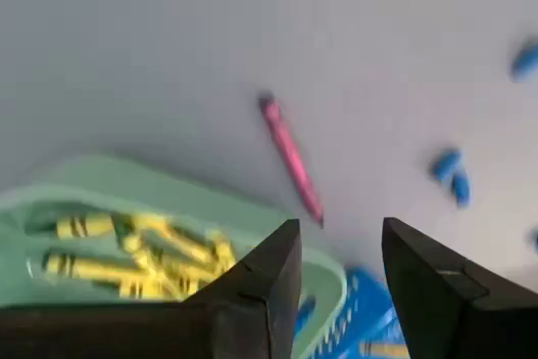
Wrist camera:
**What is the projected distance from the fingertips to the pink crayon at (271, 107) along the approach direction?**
8.0 centimetres along the approach axis.

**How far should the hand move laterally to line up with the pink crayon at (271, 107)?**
I'd say 3.1 centimetres to the left.

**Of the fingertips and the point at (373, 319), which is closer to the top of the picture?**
The fingertips are closer to the top edge than the point at (373, 319).

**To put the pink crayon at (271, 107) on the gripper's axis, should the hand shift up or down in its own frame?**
Shift up.

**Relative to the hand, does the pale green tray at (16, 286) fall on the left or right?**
Left, no doubt.

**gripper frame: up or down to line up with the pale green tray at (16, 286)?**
It's down in the gripper's frame.

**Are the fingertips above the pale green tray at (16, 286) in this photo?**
Yes.

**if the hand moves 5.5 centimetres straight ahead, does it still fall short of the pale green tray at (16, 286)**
No.

